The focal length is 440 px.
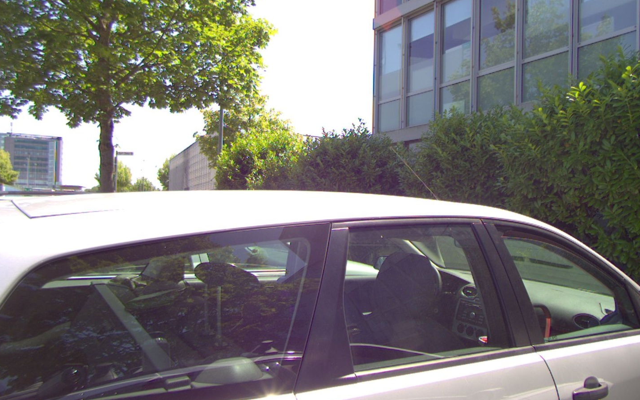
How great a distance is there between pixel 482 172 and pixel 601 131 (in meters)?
2.13

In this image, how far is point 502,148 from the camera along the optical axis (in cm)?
595

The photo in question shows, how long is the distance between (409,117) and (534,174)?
7.69 meters

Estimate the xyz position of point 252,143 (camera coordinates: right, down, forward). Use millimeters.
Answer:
(-1998, -1610, 13028)

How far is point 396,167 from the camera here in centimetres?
815

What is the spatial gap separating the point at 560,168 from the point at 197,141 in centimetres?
1693

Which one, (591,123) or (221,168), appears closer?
(591,123)

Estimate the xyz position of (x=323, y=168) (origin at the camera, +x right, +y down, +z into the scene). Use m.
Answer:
(0.07, -0.64, 9.20)

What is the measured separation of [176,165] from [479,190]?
211 ft

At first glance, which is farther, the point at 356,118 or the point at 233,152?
the point at 233,152

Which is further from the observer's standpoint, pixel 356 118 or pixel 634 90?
pixel 356 118

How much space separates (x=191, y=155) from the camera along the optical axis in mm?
55473

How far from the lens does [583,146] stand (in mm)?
5005

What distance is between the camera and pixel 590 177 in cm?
487

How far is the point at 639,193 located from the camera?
4.57m

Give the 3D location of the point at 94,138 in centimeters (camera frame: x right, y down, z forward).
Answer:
(-456, -118, 882)

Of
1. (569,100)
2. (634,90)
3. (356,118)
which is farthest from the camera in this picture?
(356,118)

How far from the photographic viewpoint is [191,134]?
65.1 feet

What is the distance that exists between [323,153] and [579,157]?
540 centimetres

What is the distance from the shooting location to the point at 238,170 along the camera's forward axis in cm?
1275

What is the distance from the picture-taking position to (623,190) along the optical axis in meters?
4.70

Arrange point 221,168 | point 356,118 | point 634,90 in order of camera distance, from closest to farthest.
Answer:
point 634,90, point 356,118, point 221,168

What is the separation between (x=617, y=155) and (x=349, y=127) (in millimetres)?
6594
